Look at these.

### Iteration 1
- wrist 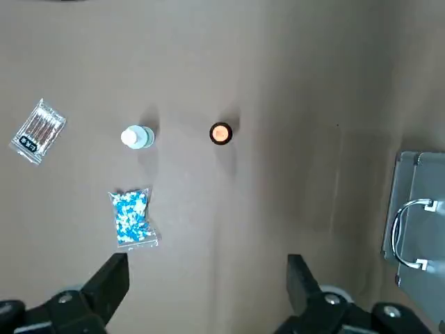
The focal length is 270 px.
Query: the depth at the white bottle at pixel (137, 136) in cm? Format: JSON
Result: {"result_cm": 51.1}
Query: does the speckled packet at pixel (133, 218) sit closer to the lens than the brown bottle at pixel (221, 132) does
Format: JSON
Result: {"result": false}
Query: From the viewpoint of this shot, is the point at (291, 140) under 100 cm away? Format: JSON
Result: {"result": true}

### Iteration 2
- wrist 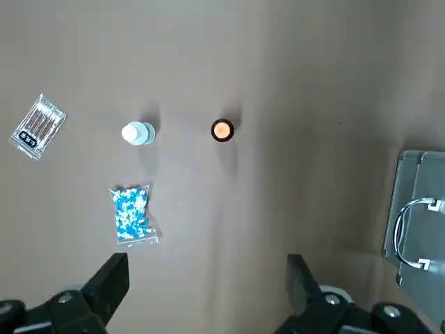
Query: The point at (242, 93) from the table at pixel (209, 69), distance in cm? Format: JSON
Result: {"result_cm": 8.6}
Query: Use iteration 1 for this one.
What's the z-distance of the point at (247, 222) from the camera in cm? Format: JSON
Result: {"result_cm": 61.6}
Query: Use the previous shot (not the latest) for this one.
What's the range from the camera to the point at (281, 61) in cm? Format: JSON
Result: {"result_cm": 57.6}
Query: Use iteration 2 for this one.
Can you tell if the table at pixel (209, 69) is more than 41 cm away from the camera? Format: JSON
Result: {"result": true}
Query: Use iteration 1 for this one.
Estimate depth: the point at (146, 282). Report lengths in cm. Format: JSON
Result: {"result_cm": 63.6}
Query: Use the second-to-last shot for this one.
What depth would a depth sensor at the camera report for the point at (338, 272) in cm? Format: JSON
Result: {"result_cm": 62.4}
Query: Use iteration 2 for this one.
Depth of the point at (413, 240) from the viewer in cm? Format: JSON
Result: {"result_cm": 46.4}
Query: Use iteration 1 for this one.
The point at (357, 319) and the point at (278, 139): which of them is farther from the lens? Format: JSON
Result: {"result": "point at (278, 139)"}
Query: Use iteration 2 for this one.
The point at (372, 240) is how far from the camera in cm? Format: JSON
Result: {"result_cm": 61.2}
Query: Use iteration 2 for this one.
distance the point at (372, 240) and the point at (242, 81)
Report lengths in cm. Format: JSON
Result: {"result_cm": 46.2}
